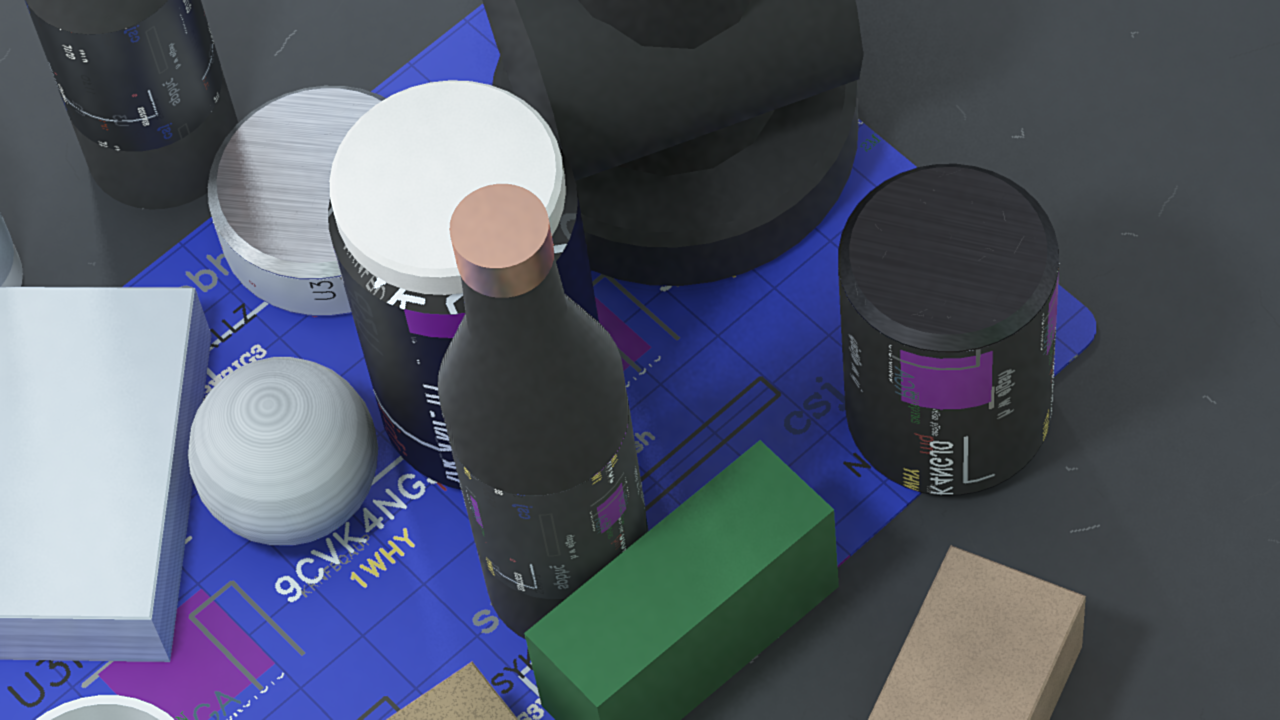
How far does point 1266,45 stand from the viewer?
136.0cm

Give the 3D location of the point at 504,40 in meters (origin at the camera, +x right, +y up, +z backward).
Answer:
(-0.049, 0.116, -1.292)

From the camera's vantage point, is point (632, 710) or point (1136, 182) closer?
point (632, 710)

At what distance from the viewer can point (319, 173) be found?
51.93 inches

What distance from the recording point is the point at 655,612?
1192 mm

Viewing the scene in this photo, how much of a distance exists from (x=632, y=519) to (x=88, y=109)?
26.8cm

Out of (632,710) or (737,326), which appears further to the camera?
(737,326)

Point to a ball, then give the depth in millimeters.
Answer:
(283,451), 1229 millimeters

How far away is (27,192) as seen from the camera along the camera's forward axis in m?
1.37

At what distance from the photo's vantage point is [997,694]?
1189 mm

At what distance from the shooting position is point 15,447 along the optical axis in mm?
1269

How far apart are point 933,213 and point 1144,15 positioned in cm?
21.1

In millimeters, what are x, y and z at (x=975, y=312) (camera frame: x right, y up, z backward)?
(111, 16, -1181)

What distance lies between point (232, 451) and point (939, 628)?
25.0 cm

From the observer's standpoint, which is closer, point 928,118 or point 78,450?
point 78,450

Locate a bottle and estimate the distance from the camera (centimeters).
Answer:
[534, 414], 112.1 centimeters

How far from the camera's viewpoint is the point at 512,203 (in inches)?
42.20

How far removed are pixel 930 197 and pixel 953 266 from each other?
0.093 ft

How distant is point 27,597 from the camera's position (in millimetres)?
1239
